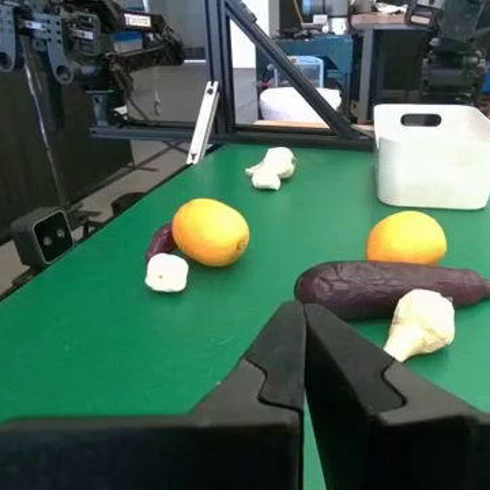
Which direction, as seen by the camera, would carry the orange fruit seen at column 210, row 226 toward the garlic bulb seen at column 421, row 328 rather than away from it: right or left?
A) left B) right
B

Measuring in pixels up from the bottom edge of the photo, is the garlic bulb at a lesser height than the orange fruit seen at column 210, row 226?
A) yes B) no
A

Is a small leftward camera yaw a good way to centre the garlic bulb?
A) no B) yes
A

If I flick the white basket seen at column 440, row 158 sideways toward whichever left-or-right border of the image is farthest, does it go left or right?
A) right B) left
B

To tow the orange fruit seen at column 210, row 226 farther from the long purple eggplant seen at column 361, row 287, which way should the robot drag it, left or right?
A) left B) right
A

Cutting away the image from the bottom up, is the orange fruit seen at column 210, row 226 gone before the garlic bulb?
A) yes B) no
B

